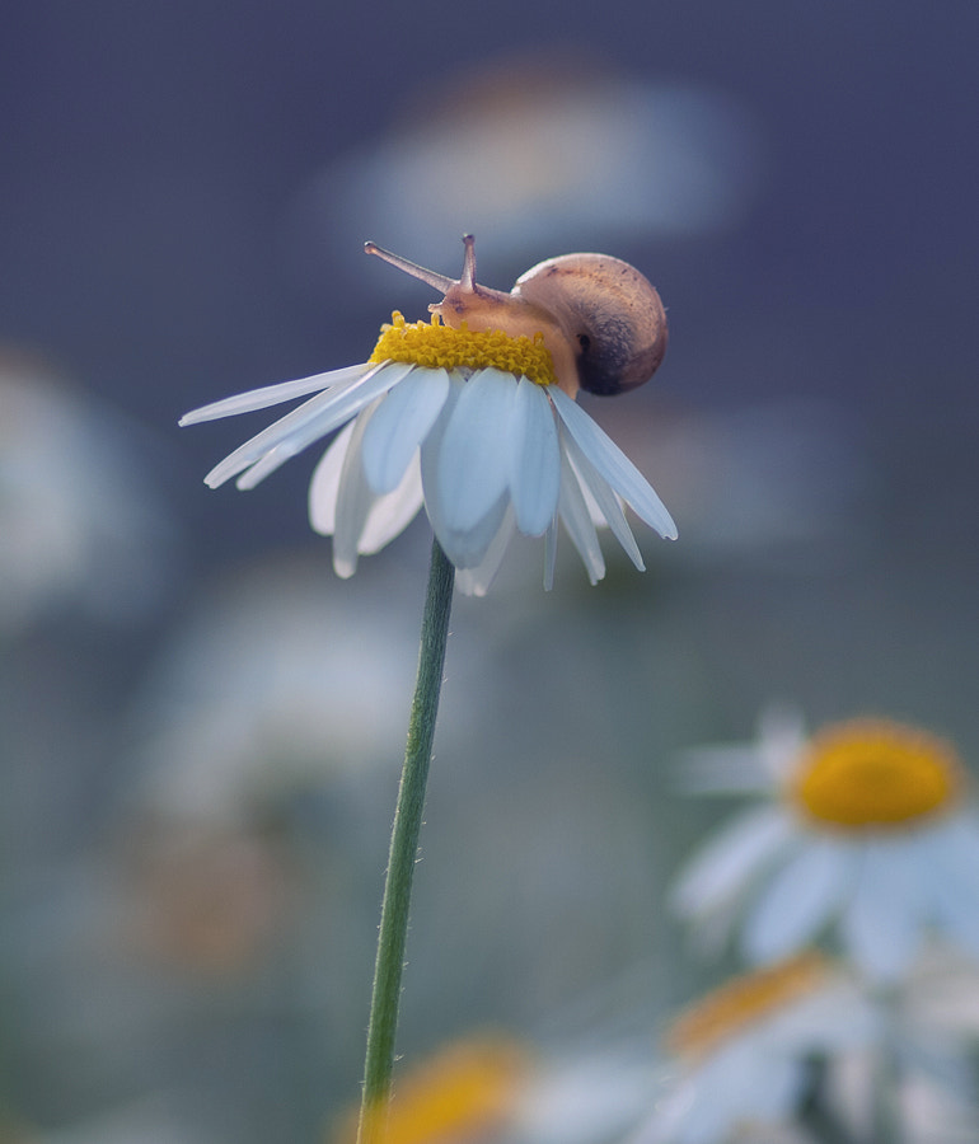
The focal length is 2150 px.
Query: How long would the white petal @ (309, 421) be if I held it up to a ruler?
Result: 1.1 centimetres
